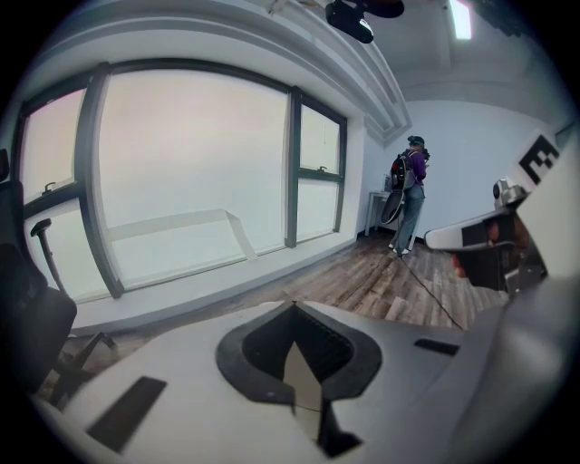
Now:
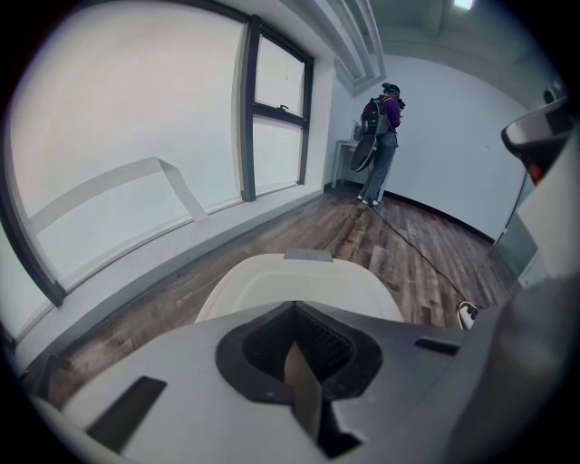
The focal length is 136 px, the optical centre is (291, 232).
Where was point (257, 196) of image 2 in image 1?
[298, 242]
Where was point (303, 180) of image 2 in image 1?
[338, 229]
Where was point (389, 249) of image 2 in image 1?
[409, 300]
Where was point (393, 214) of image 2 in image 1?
[422, 263]
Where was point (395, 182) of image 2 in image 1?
[426, 228]
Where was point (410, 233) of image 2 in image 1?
[435, 283]
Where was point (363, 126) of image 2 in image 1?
[393, 179]
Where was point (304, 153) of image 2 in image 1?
[340, 205]
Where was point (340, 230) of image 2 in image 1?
[366, 281]
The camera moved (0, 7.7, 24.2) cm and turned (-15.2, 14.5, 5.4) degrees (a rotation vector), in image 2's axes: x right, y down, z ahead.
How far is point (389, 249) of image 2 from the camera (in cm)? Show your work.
Same point in image 1: (409, 300)
Lens distortion: too large to triangulate
Depth ≈ 85.9 cm
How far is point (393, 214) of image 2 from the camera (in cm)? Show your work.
Same point in image 1: (422, 263)
Lens distortion: too large to triangulate
Depth ≈ 144.5 cm
